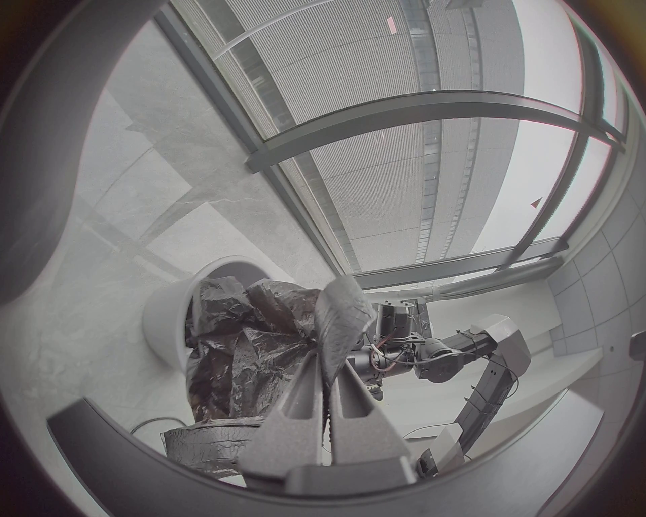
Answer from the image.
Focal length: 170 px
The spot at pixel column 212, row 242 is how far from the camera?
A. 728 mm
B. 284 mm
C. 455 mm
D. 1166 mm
C
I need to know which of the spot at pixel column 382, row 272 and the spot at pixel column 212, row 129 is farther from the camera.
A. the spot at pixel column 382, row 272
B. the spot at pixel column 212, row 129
A
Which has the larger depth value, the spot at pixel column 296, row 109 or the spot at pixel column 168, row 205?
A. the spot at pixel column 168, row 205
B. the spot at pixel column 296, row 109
B
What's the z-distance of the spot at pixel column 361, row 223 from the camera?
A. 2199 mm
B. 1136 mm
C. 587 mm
B
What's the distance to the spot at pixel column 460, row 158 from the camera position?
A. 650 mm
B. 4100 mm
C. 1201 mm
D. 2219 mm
A
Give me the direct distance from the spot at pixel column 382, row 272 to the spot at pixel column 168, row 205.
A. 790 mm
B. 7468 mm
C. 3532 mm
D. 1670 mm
D
